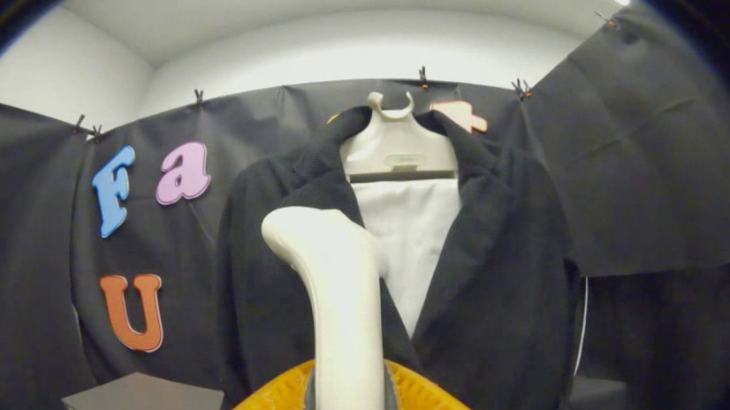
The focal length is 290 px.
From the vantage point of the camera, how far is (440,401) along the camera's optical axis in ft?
0.26

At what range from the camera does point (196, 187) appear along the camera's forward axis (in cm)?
72.0

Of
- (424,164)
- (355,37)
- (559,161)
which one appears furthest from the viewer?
(355,37)

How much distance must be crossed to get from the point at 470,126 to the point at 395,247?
76.0 centimetres

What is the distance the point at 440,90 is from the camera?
3.022ft

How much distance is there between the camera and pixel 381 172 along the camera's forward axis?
0.30 m

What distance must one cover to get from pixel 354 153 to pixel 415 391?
0.28 m

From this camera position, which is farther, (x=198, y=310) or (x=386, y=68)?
(x=386, y=68)

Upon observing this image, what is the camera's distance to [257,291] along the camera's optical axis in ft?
0.80

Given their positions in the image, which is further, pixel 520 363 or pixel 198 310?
pixel 198 310

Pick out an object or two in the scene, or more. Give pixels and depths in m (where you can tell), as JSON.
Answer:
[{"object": "white inner panel", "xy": [413, 235], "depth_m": 0.269}, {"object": "white cord", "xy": [583, 323]}, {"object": "cream-white garment steamer", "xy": [339, 341]}, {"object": "black jacket", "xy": [497, 279], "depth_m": 0.246}, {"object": "cream hanger", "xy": [397, 147]}]

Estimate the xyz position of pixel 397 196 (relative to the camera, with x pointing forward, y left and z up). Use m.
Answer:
(0.283, -0.032, 0.010)

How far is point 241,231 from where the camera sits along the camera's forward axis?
11.05 inches

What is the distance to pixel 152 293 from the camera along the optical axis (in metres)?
0.62

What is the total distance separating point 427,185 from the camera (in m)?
0.29

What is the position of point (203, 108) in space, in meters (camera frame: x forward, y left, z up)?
(0.802, 0.533, 0.403)

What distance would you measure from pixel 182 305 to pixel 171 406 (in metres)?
0.36

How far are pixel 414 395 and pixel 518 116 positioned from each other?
3.554 feet
